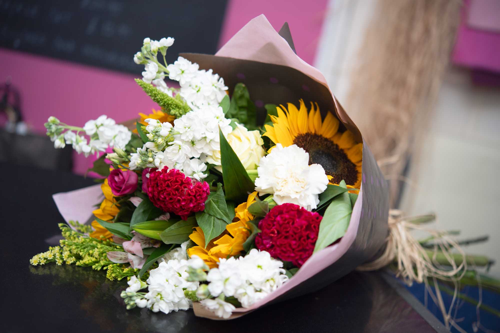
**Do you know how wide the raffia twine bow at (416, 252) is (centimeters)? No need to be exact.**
11 centimeters.

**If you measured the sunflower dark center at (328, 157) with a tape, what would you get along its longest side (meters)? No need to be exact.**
0.08 meters.

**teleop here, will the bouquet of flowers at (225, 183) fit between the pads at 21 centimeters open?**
No.

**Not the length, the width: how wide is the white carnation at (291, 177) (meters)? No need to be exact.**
0.06 meters.

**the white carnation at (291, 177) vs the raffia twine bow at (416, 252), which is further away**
The raffia twine bow.

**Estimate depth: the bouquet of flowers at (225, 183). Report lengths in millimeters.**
424 millimeters.

